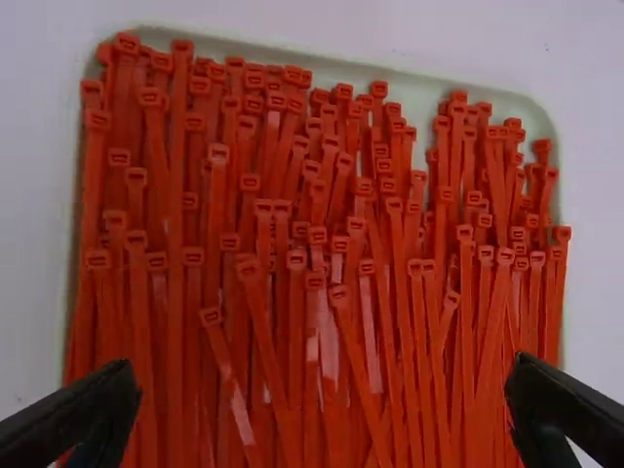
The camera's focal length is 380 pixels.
nearer of the spot at (46, 179) and the pale flat tray at (428, 93) = The spot at (46, 179).
nearer of the spot at (360, 159) and the spot at (102, 302) = The spot at (102, 302).
nearer of the spot at (526, 303) and the spot at (145, 437) = The spot at (145, 437).
true distance the pale flat tray at (428, 93) to the spot at (46, 179) = 7.8 inches.
the spot at (43, 180) depth (from camera) = 6.3 inches.
the spot at (343, 401)–the spot at (145, 437) distance = 3.5 inches.
the spot at (343, 401) range from camera = 7.2 inches.
